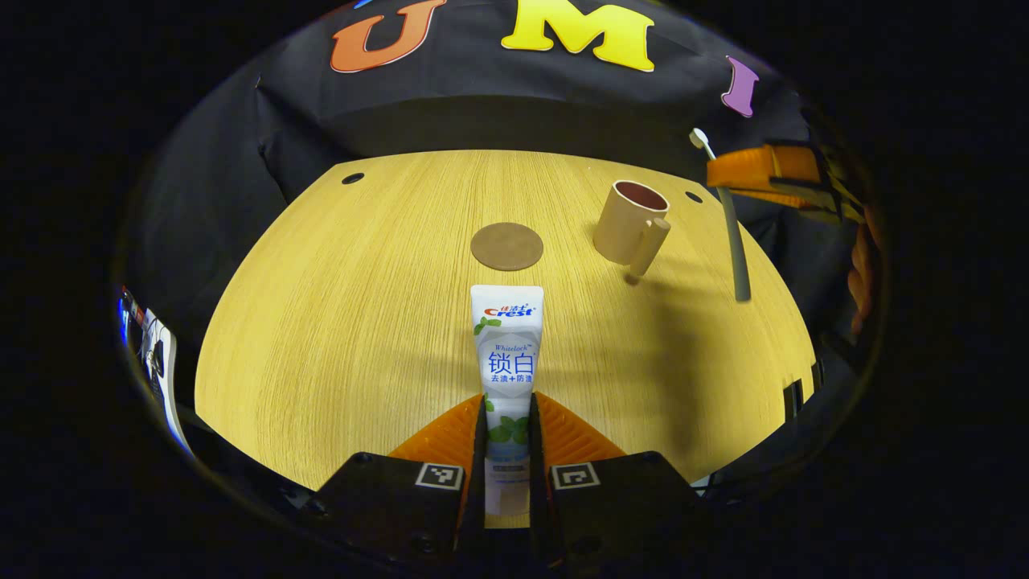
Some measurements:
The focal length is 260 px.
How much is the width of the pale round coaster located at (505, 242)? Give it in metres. 0.093 metres.
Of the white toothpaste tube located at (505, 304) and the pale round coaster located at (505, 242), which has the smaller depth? The white toothpaste tube.
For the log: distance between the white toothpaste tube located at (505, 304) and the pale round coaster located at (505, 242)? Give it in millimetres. 216 millimetres.
